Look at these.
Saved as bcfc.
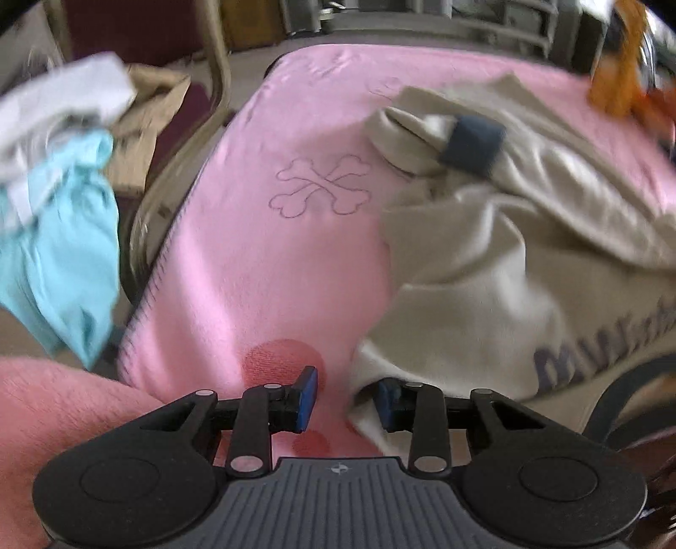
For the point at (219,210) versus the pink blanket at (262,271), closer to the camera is the pink blanket at (262,271).
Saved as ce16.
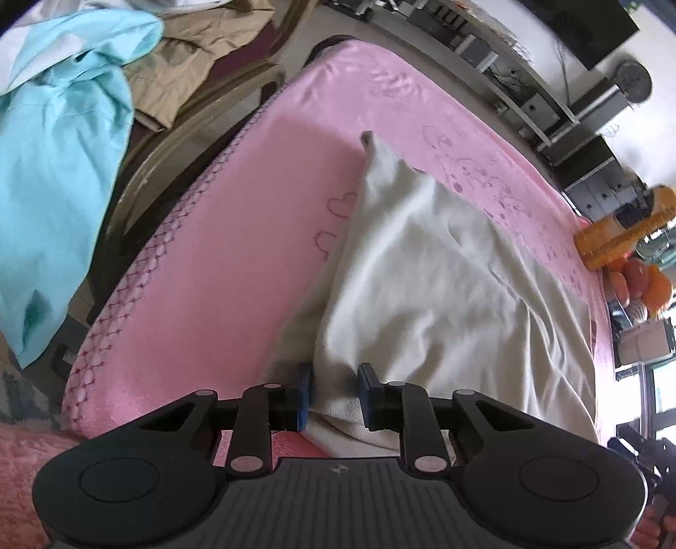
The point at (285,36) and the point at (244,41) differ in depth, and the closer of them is the point at (244,41).
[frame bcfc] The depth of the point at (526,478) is 1.9 in.
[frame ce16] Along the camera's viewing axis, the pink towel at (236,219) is 7.5 in out.
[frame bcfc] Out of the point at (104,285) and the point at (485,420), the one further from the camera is the point at (104,285).
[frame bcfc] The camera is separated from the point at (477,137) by 7.3 in.
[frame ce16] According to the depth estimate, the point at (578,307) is 13.2 in from the camera.
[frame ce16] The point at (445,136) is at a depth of 14.7 in.
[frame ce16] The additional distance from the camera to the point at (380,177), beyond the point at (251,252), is 1.6 in.
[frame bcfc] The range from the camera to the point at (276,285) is 7.6 in.
